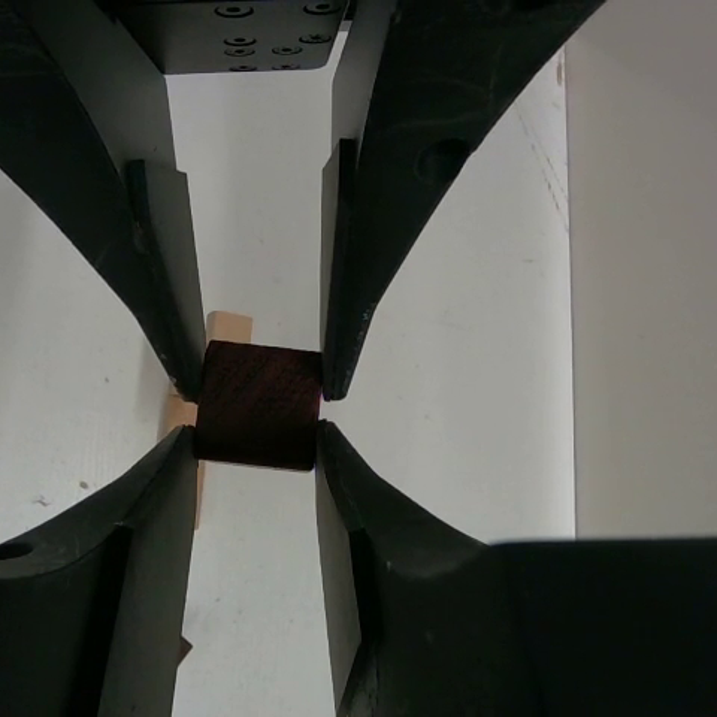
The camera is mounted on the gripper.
Q: Ignore everything else; how wide is the dark reddish-brown block near 260,402, in centimeters? Roughly is fine. Return JSON.
A: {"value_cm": 3}
Q: Depth to the dark reddish-brown block near 260,402, please. [centimeters] Roughly is fine. Return JSON.
A: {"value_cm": 15}
